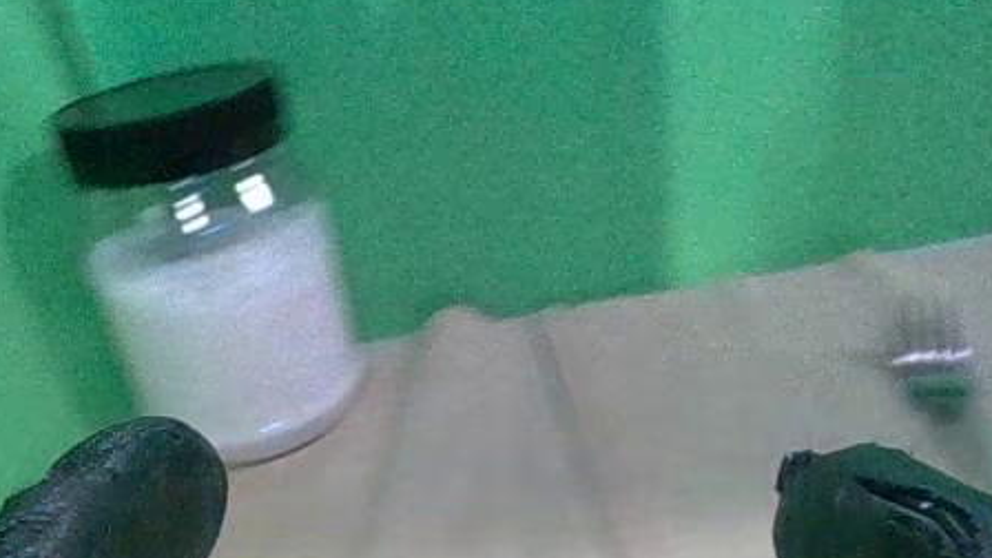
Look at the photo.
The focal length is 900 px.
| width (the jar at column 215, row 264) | 11cm. |
